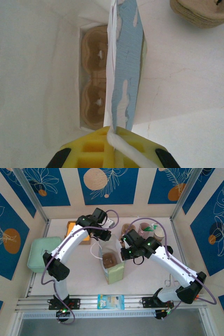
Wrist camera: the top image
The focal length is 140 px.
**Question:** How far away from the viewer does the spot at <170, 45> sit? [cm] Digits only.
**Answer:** 29.0

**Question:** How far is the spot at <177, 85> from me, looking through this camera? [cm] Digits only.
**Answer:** 28.8

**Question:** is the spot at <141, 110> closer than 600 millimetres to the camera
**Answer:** Yep.

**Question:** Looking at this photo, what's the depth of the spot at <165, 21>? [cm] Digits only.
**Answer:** 29.1

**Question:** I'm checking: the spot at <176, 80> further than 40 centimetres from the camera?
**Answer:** Nope.

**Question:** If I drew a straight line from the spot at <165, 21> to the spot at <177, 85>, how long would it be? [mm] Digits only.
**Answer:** 139

